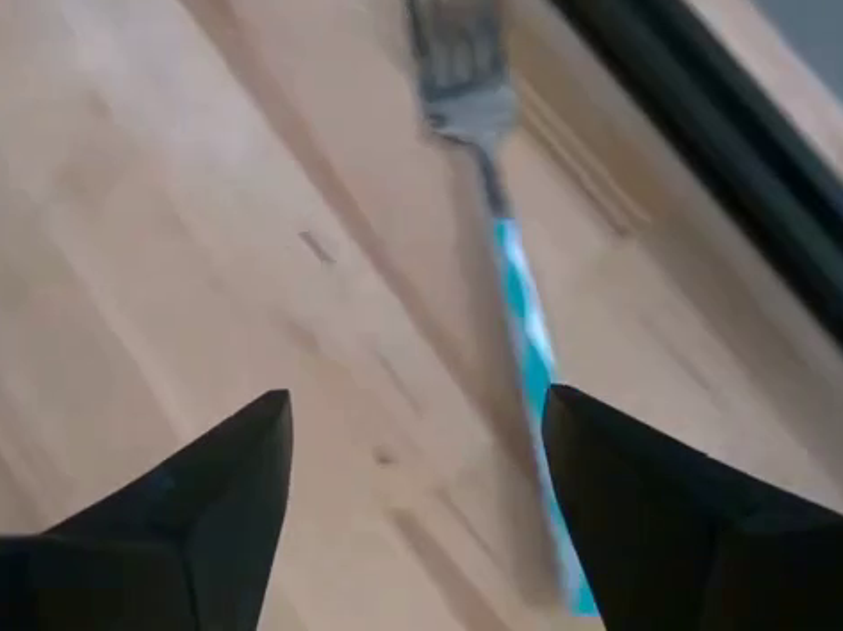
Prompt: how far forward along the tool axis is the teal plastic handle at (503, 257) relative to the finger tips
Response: 7.7 cm

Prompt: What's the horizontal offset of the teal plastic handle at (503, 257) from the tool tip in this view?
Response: 3.2 cm right

